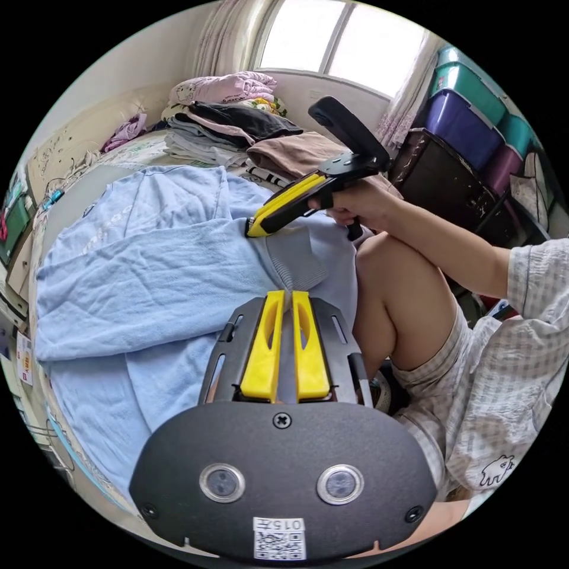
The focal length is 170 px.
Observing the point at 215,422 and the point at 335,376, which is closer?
the point at 215,422

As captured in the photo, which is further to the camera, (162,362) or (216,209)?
(216,209)

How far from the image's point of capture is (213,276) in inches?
7.21

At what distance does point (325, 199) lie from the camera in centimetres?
16.5

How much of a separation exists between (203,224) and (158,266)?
0.290ft

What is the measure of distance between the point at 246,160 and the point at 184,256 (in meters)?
0.373

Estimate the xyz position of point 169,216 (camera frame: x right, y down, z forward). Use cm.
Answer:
(-20.5, -12.7, 23.0)

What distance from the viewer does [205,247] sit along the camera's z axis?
20.1 cm

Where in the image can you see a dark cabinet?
[450, 178]

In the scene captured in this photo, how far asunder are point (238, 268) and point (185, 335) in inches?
3.80

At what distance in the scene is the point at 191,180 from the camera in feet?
0.998

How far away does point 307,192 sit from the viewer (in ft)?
0.539

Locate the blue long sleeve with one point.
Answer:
(136, 278)

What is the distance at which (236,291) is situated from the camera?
0.599 ft

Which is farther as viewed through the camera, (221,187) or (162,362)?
(221,187)

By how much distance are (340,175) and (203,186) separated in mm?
297

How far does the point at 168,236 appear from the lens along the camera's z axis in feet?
0.673

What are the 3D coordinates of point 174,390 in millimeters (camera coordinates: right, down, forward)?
(-111, 99, 124)

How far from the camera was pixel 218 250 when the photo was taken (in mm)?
201
